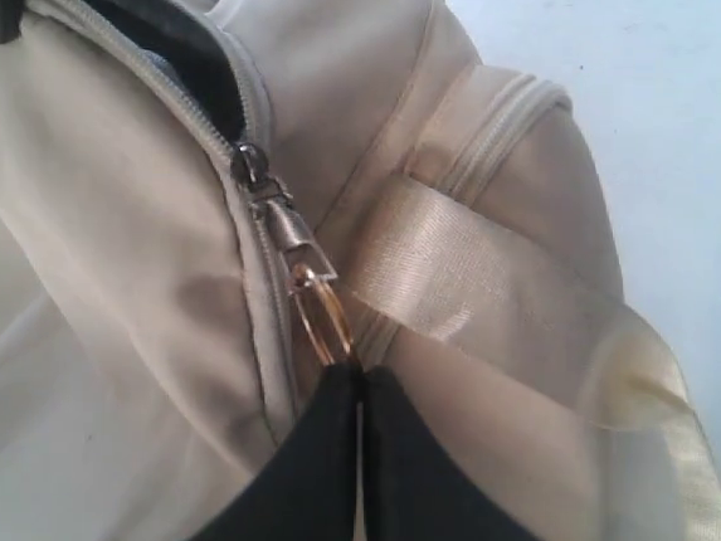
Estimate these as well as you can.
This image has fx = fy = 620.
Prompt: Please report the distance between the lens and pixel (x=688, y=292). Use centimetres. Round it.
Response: about 27 centimetres

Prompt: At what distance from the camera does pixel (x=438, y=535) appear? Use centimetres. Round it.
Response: about 7 centimetres

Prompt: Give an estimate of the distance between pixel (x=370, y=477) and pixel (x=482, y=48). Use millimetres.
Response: about 329 millimetres

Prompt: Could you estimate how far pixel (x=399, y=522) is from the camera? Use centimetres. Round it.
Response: about 7 centimetres

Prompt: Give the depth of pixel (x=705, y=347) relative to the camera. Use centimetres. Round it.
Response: about 26 centimetres

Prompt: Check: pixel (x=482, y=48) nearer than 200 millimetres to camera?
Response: no

